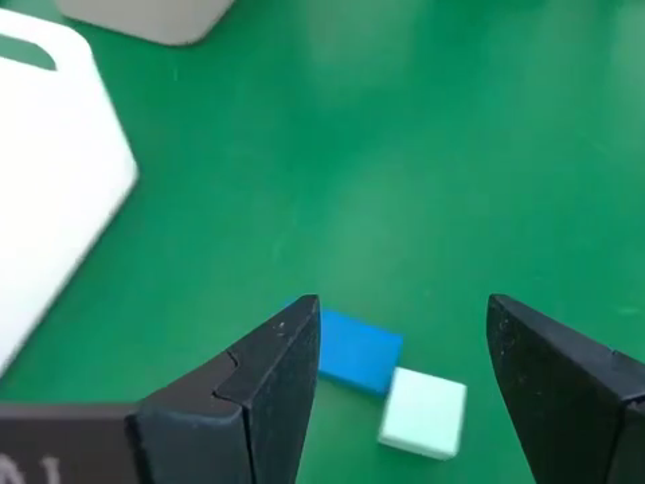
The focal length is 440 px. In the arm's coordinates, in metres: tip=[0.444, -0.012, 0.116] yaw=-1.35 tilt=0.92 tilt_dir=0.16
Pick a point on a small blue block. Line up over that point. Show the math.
Small blue block: at (358, 358)
Going straight down, the gripper lands at: (368, 415)
Error right in the image ≈ -0.006 m
Error up in the image ≈ 0.023 m
Image right, in the arm's axes = (cos(yaw), sin(yaw)) = (cos(-1.35), sin(-1.35)) = (0.219, -0.976)
Image up, in the arm's axes = (-sin(yaw), cos(yaw)) = (0.976, 0.219)
Move = error right × image right + error up × image up = -0.006 × (0.219, -0.976) + 0.023 × (0.976, 0.219) = (0.021, 0.011) m
New position = tip + move = (0.444, -0.012) + (0.021, 0.011) = (0.465, -0.001) m
Length of the move = √(0.021² + 0.011²) = 0.024 m
Already lined up (within 0.02 m)? 0.024 ≥ 0.02, so no
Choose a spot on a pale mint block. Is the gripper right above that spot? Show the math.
Pale mint block: at (423, 412)
Going straight down, the gripper lands at: (368, 415)
Error right in the image ≈ 0.021 m
Error up in the image ≈ -0.004 m
Image right, in the arm's axes = (cos(yaw), sin(yaw)) = (cos(-1.35), sin(-1.35)) = (0.219, -0.976)
Image up, in the arm's axes = (-sin(yaw), cos(yaw)) = (0.976, 0.219)
Move = error right × image right + error up × image up = 0.021 × (0.219, -0.976) + (-0.004) × (0.976, 0.219) = (0.001, -0.021) m
New position = tip + move = (0.444, -0.012) + (0.001, -0.021) = (0.445, -0.033) m
Length of the move = √(0.001² + (-0.021)²) = 0.021 m
Lined up (within 0.02 m)? 0.021 ≥ 0.02, so no
